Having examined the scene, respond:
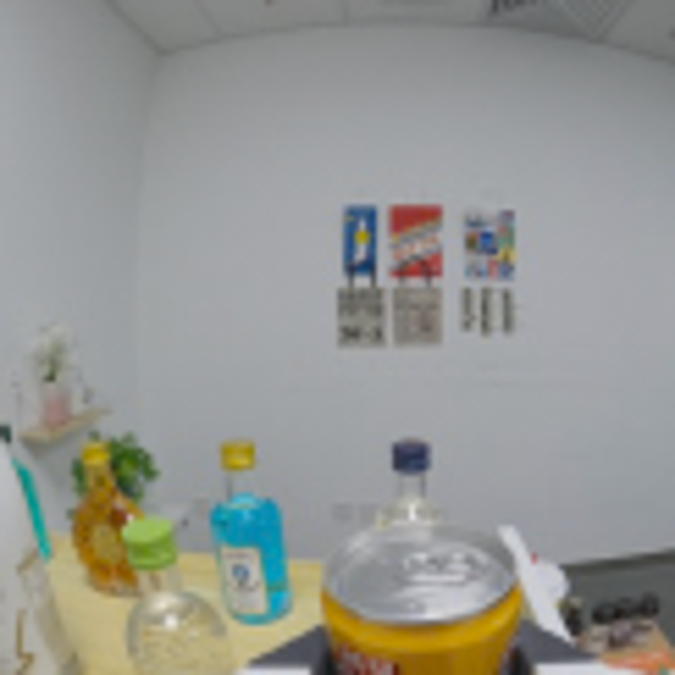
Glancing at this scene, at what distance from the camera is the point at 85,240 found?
164.8 cm

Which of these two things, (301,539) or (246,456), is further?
(301,539)

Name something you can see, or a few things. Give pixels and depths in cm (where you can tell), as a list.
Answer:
- green cap (146, 533): 13.5 cm
- yellow cap (240, 456): 23.3 cm
- yellow shelf (235, 661)
- dark cap (412, 456): 21.9 cm

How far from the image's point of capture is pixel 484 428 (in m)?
1.879

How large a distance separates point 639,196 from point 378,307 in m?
1.250

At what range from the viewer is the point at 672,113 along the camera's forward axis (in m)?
1.704

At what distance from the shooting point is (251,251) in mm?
1965

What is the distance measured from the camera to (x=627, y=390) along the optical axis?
1.794m

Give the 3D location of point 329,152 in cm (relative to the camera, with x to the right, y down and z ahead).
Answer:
(-5.4, -77.3, 191.4)

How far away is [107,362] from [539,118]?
2.044 meters

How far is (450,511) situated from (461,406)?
0.462m

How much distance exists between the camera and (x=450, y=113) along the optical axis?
1.846m

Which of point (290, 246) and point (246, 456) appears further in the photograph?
point (290, 246)

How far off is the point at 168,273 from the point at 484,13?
5.861 feet

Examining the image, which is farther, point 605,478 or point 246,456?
point 605,478

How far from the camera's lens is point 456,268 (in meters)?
1.871

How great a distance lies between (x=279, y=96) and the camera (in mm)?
1933

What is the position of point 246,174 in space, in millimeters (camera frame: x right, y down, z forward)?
(-402, -696, 1959)
